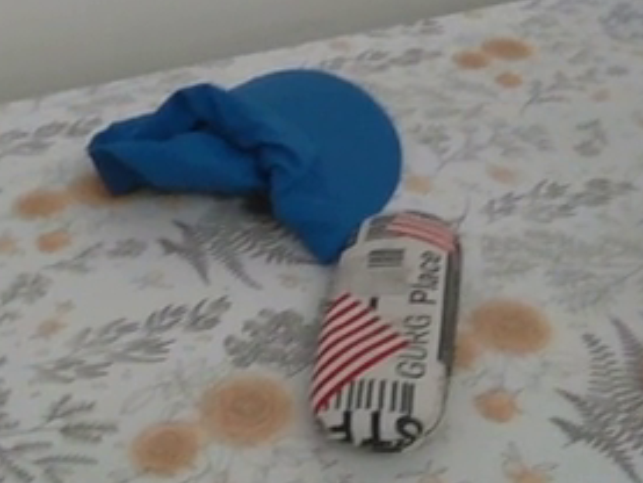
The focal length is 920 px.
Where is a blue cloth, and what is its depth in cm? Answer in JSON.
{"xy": [300, 140], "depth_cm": 52.4}
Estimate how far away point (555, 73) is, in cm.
70.7
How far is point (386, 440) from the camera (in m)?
0.384
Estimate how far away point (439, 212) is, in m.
0.550
